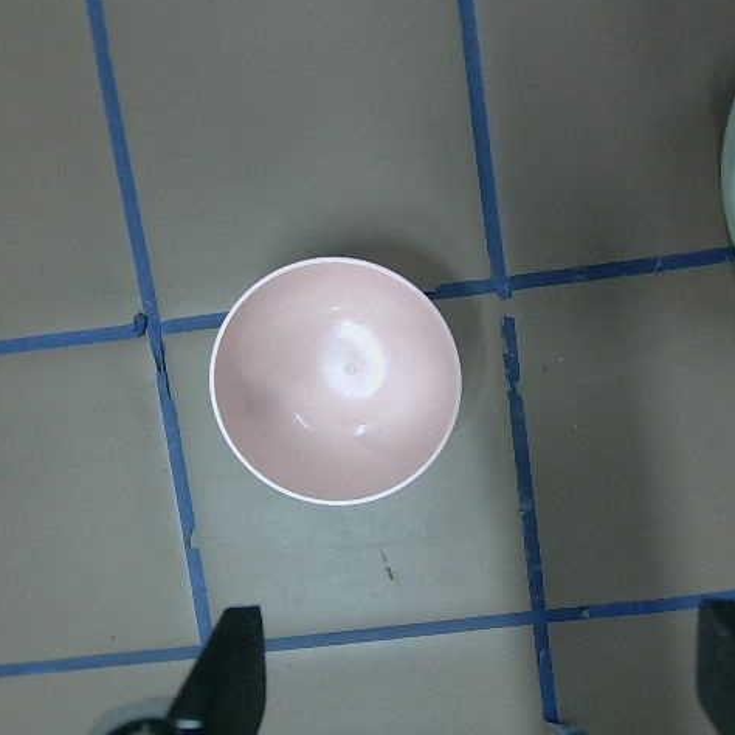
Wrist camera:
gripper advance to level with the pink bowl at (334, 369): 330 mm
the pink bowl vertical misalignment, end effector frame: up by 20 mm
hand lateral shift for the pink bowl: left by 71 mm
